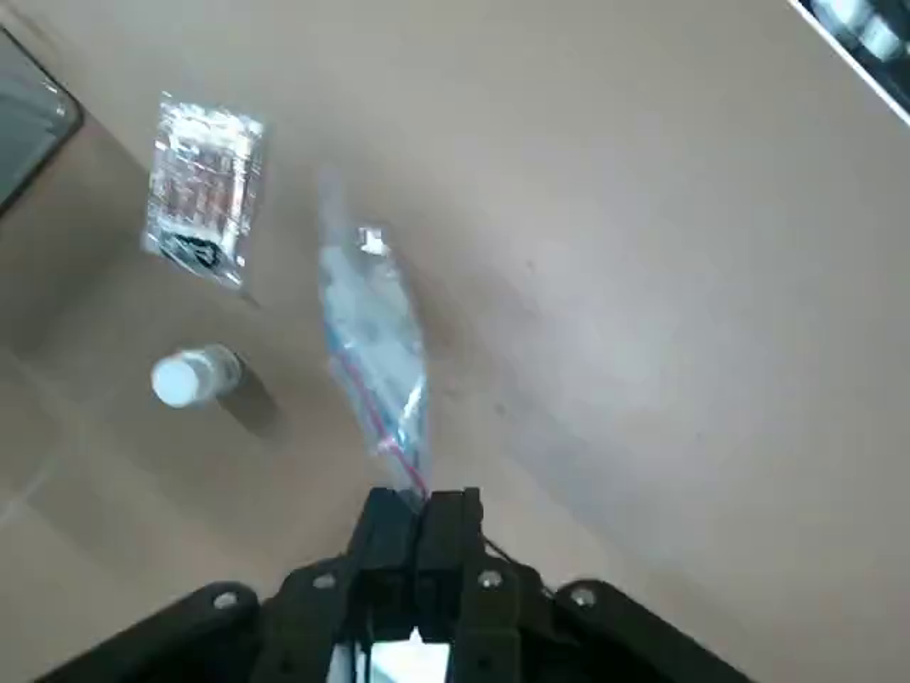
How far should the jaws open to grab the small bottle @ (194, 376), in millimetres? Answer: 34 millimetres
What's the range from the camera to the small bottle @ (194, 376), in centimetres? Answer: 33.3 centimetres
